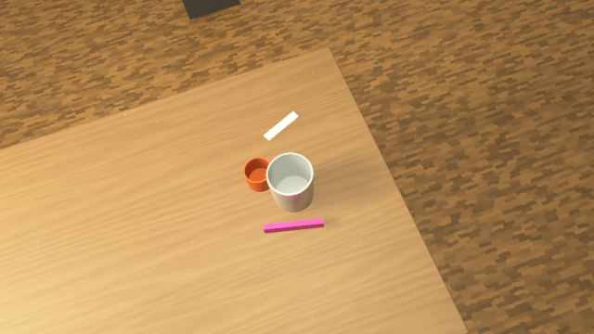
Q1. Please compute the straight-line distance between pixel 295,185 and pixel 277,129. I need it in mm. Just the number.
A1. 118

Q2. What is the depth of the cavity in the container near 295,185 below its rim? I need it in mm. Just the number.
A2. 74

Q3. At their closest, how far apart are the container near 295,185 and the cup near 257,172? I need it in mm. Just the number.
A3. 5

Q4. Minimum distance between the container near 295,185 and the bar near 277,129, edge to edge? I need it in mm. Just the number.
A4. 81

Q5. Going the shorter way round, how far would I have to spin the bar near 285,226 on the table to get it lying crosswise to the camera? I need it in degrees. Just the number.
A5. 5

